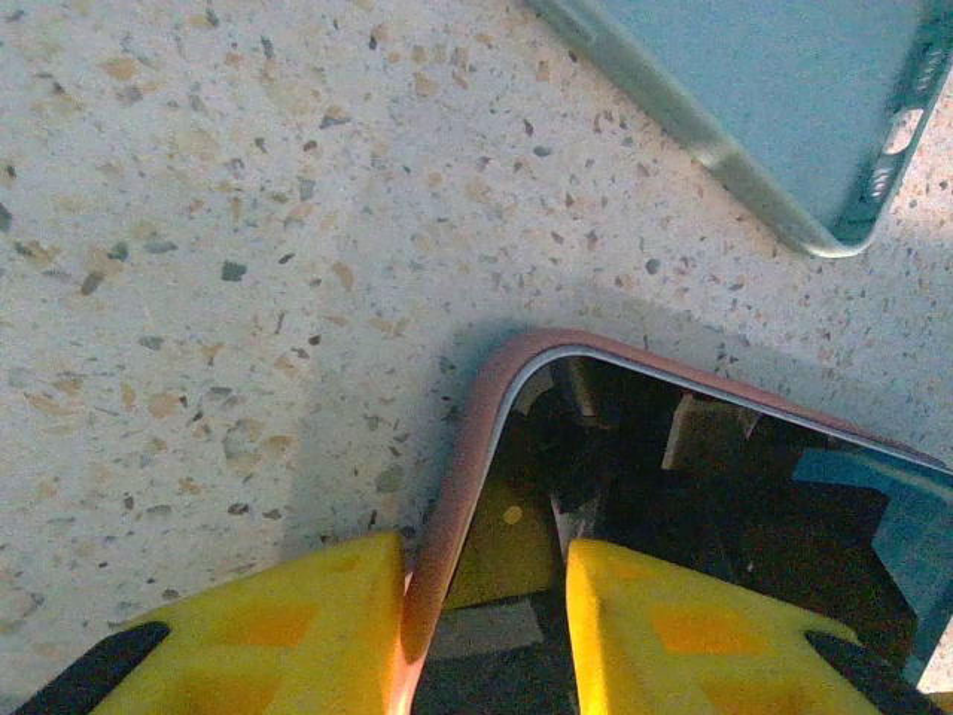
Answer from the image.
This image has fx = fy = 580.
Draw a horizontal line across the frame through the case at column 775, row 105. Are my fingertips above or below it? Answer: In the frame, the fingertips are below the case at column 775, row 105.
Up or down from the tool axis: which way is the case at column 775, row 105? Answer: It's up.
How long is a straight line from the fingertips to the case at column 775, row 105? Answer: Distance is 106 millimetres.
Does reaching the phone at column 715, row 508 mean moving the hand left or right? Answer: The phone at column 715, row 508? right.
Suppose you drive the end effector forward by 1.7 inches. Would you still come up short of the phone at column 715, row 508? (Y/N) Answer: N
